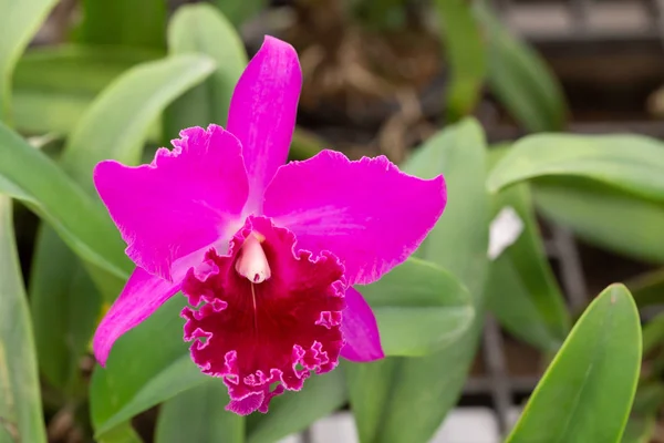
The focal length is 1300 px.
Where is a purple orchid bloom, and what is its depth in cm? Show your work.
Pixel: (262, 239)
Endpoints: (96, 342), (388, 163)
Apparent size = √((388 - 96)² + (342 - 163)²) = 342 px
Physical size ≈ 13.0 cm
Distance from the camera = focal length · physical size / apparent size = 1300 · 13.0 / 342 = 49.4 cm
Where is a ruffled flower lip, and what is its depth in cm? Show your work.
Pixel: (263, 316)
Endpoints: (239, 413), (288, 232)
Apparent size = √((288 - 239)² + (413 - 232)²) = 188 px
Physical size ≈ 7.1 cm
Distance from the camera = focal length · physical size / apparent size = 1300 · 7.1 / 188 = 49.1 cm
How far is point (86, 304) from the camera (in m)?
0.627
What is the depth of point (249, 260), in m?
0.495
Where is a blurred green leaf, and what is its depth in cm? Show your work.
Pixel: (463, 203)
Endpoints: (452, 125), (476, 300)
Apparent size = √((476 - 452)² + (300 - 125)²) = 177 px
Physical size ≈ 8.1 cm
Distance from the camera = focal length · physical size / apparent size = 1300 · 8.1 / 177 = 59.5 cm
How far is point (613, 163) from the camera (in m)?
0.587
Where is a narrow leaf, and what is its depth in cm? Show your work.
Pixel: (526, 281)
Endpoints: (510, 188), (543, 350)
Apparent size = √((543 - 510)² + (350 - 188)²) = 165 px
Physical size ≈ 8.5 cm
Distance from the camera = focal length · physical size / apparent size = 1300 · 8.5 / 165 = 67.0 cm
